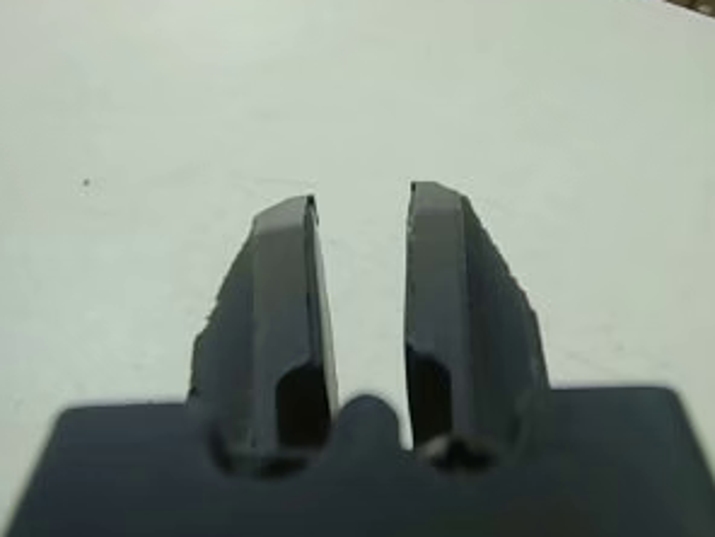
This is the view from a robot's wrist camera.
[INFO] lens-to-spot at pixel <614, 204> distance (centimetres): 32
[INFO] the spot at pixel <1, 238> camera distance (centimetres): 25
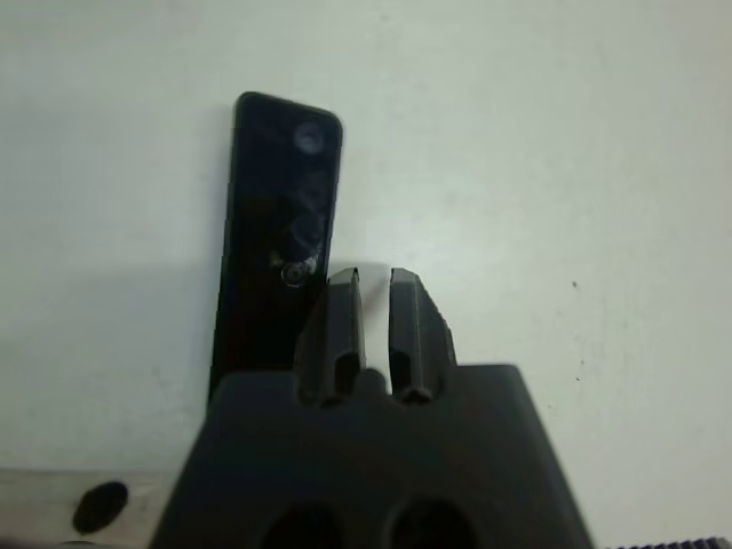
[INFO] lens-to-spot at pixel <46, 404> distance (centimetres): 9
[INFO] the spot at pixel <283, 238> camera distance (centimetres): 10
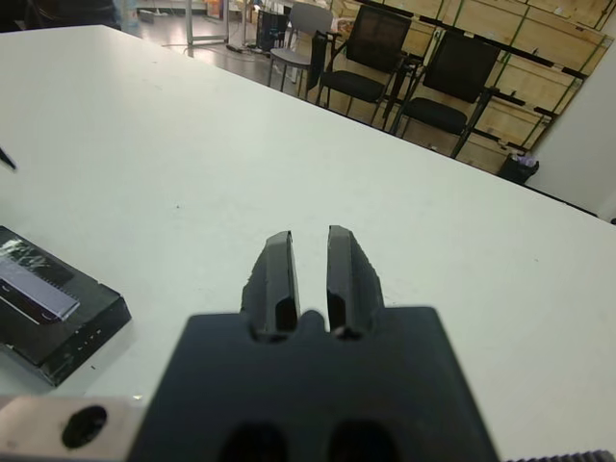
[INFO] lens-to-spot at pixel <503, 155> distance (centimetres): 230
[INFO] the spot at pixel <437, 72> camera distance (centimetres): 211
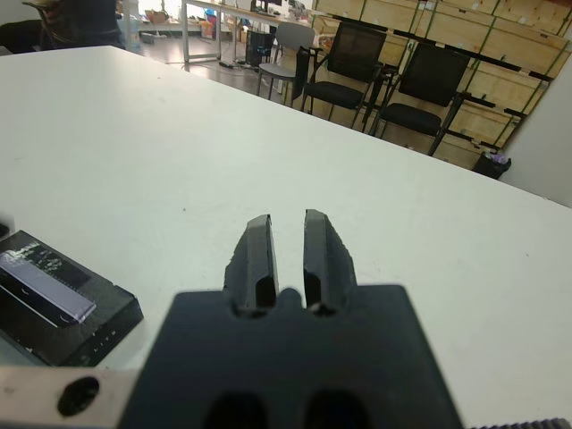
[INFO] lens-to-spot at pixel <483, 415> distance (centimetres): 18
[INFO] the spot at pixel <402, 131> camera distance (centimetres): 238
